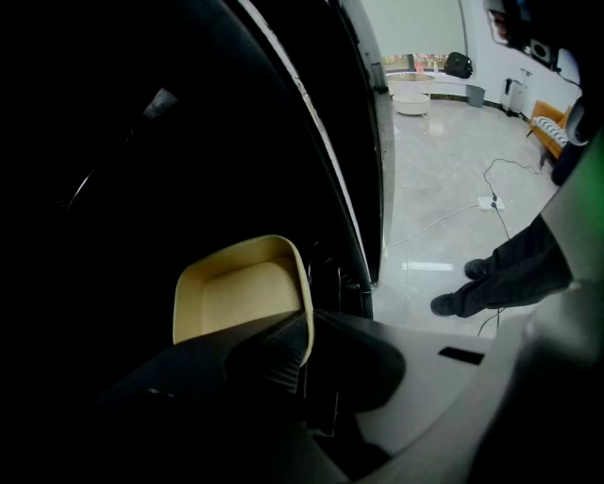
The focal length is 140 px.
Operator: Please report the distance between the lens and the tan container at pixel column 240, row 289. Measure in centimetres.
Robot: I'd say 14.5cm.
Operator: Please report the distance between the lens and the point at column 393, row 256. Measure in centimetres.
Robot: I'd say 74.1cm.
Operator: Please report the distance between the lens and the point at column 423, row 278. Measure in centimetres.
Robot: I'd say 61.8cm.
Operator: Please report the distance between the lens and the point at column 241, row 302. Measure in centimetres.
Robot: I'd say 14.3cm.
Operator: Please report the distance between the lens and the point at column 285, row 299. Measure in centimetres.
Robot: I'd say 13.4cm.
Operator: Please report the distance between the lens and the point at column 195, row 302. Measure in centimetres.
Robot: I'd say 14.3cm.
